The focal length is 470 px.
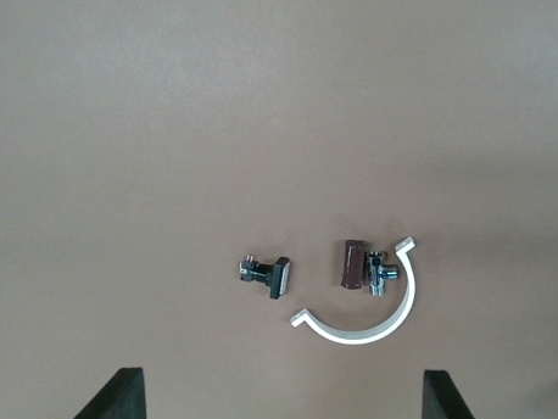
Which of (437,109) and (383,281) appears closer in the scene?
(437,109)

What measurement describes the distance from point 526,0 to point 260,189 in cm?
39.7

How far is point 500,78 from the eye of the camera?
562 mm

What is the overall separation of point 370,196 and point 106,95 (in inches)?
14.38

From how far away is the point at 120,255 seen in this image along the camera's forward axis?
67.3 centimetres

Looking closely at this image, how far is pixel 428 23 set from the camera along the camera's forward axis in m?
0.558

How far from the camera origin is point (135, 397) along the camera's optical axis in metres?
0.146

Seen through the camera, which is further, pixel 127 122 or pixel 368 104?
pixel 127 122

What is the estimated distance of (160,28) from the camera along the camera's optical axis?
598 mm

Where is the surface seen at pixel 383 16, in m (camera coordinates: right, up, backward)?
(0.126, 0.232, -0.563)

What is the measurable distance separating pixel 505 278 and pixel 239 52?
0.457m

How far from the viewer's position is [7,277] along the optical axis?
0.700 meters

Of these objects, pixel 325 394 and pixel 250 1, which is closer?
pixel 250 1

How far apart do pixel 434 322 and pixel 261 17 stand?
0.461 meters

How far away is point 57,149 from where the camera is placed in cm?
64.9

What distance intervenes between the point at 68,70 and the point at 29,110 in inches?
3.04

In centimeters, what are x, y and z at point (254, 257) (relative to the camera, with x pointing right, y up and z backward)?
(-3.3, -6.6, -65.1)

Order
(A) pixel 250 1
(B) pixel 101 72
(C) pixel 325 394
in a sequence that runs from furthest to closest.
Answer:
(C) pixel 325 394
(B) pixel 101 72
(A) pixel 250 1

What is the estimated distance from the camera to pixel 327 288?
0.649 meters

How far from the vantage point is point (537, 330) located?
2.056 ft

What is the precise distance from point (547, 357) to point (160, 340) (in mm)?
555

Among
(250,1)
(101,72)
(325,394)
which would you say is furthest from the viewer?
(325,394)

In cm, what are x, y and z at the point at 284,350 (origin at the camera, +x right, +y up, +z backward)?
(0.9, -20.3, -67.7)
